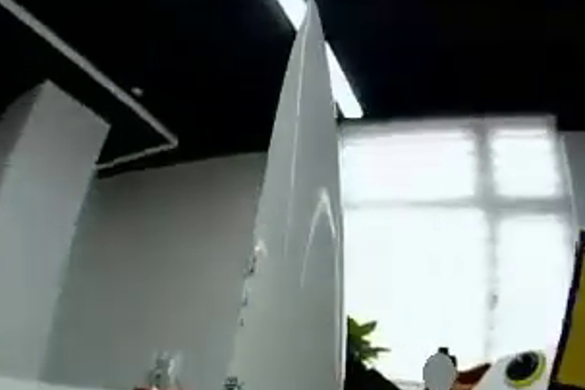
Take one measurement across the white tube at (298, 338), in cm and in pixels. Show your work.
True span ≈ 2.6 cm
Opposite edges: (238, 328), (343, 347)
Span in pixels = sqrt((343 - 238)^2 + (347 - 328)^2) = 107 px
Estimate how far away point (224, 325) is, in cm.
281.3
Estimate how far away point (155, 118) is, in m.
3.090
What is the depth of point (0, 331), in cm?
231.0
